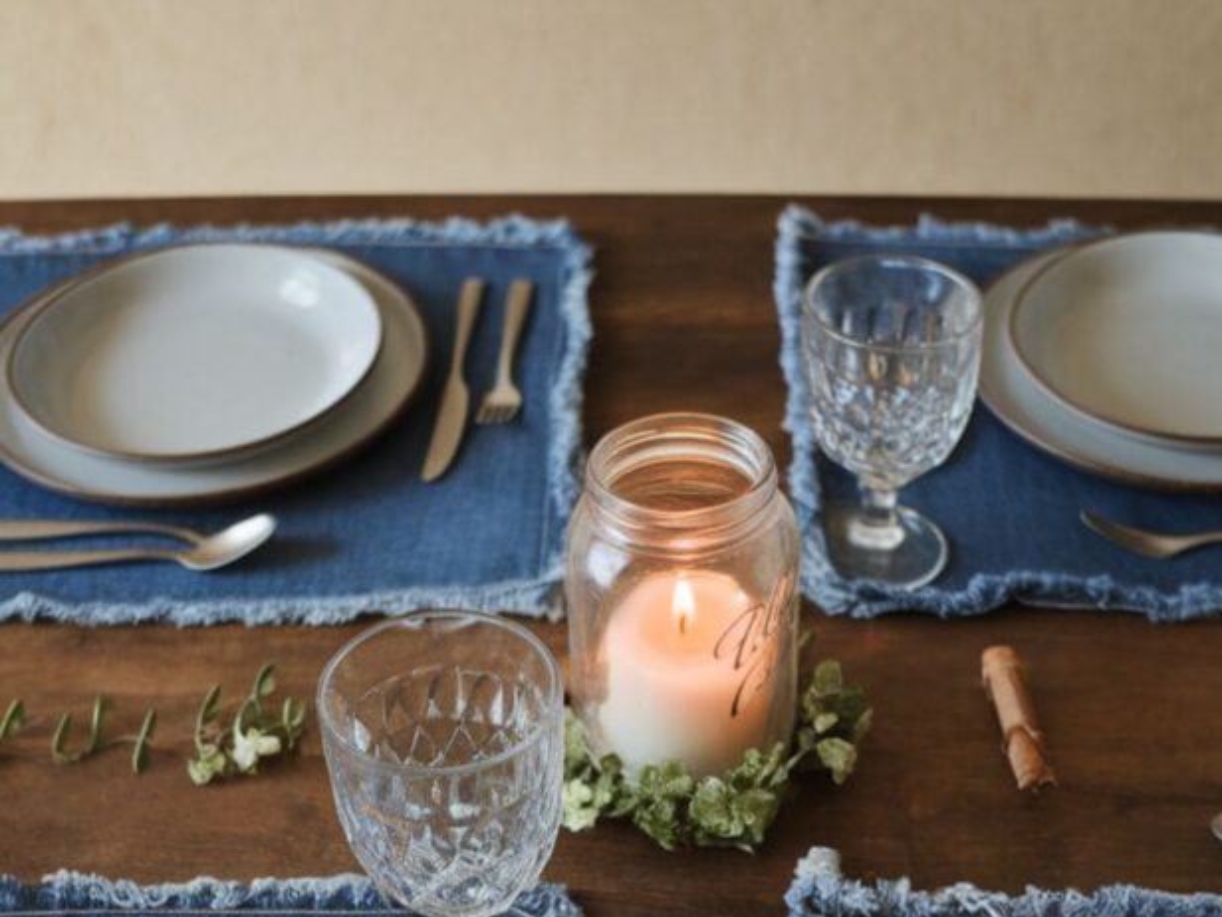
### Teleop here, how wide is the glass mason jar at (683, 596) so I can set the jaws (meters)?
0.100 meters

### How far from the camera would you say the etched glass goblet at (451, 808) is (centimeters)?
108.2 centimeters

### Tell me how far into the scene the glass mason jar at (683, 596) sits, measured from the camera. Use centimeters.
118.0 centimeters

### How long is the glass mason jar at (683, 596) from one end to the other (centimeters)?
15.4 centimeters

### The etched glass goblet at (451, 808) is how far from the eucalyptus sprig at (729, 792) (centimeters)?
15.6 centimeters

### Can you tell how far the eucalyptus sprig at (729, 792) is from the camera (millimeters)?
1192 millimeters

